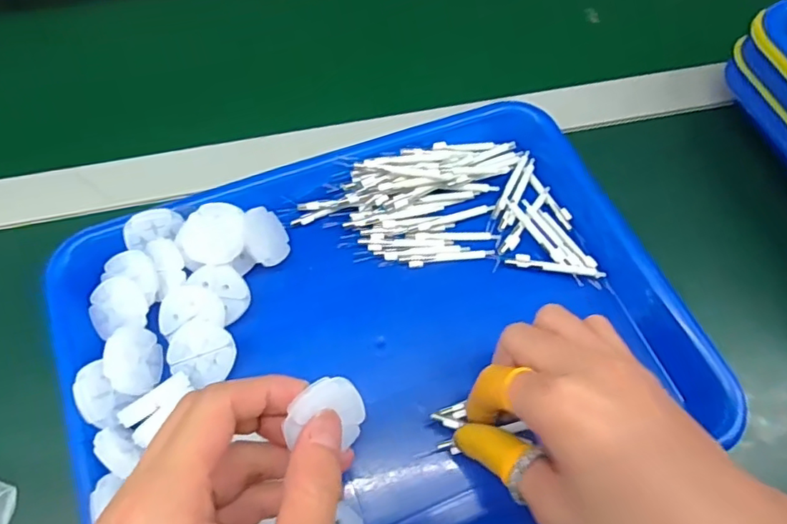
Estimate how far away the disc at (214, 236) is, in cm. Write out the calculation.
Opposite edges: (175, 239), (244, 239)
Actual size ~ 4.0 cm
Size in the image = 244 - 175 = 69 px
Focal length ~ 550 px
Depth = focal length * actual size / size in the image = 550 * 4.0 / 69 = 31.9 cm
